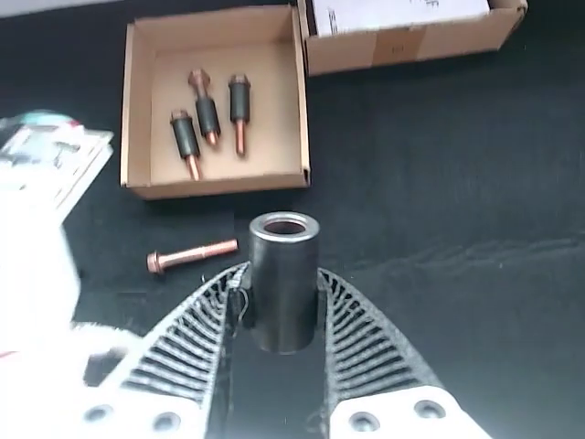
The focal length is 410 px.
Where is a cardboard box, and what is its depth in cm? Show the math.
Pixel: (219, 186)
Endpoints: (122, 105), (305, 98)
Size in the image = sqrt((305 - 122)^2 + (105 - 98)^2) = 183 px
Real size: about 16.0 cm
Distance = focal length * real size / size in the image = 410 * 16.0 / 183 = 35.8 cm
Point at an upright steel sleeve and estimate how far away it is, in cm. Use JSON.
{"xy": [282, 264], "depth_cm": 11.0}
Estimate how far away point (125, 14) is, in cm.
44.2
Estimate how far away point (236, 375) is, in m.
0.335
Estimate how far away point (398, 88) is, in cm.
39.1
